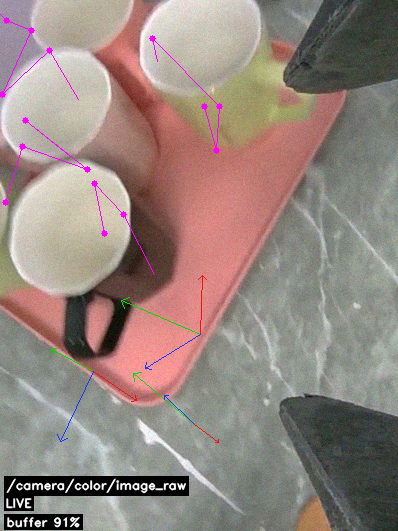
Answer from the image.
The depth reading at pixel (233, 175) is 41.8 centimeters.
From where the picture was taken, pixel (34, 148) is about 34.9 centimeters away.
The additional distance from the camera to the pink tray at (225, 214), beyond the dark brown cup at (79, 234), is 9.1 centimeters.
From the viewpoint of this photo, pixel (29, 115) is 36.0 centimeters away.
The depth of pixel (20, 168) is 40.2 centimeters.
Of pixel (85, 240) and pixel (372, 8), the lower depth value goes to pixel (372, 8).
